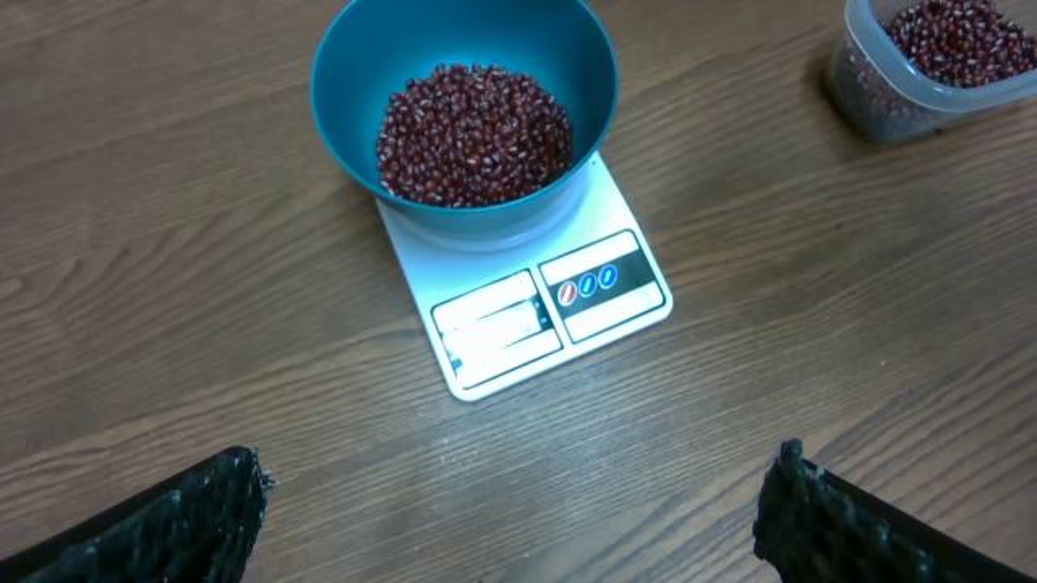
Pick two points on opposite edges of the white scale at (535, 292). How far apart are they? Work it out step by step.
True span ≈ 15.1 cm
Opposite edges: (417, 306), (634, 219)
Span in pixels = √((634 − 417)² + (306 − 219)²) = 234 px
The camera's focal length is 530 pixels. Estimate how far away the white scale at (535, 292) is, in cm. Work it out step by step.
Depth = focal length × true span / span in pixels = 530 × 15.1 / 234 = 34.2 cm
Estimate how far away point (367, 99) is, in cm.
32.6
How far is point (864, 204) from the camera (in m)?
0.38
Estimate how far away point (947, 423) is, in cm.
32.9
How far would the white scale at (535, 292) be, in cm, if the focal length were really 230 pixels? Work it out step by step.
Depth = focal length × true span / span in pixels = 230 × 15.1 / 234 = 14.8 cm
